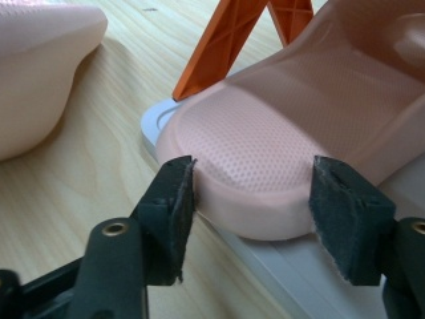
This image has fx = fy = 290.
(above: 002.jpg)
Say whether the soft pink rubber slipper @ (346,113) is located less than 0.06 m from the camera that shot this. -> Nope.
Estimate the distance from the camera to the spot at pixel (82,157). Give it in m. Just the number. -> 0.167
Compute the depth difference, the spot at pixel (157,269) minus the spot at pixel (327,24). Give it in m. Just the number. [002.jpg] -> -0.099
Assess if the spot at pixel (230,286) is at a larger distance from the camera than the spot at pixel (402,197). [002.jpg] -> Nope.
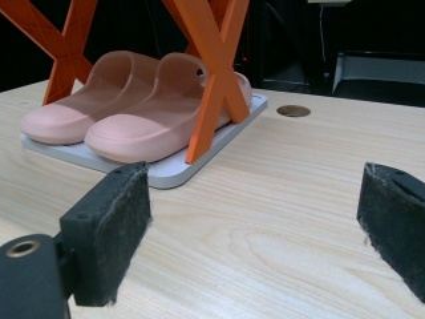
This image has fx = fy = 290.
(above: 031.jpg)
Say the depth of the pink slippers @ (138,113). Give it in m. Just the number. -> 0.309
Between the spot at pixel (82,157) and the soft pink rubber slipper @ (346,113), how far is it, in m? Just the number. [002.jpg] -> 0.141
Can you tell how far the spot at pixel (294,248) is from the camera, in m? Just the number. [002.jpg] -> 0.123
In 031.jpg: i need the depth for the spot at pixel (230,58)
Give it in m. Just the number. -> 0.295
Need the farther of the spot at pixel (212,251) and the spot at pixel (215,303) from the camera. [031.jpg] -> spot at pixel (212,251)
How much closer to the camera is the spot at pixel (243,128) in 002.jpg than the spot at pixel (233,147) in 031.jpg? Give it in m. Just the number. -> 0.227
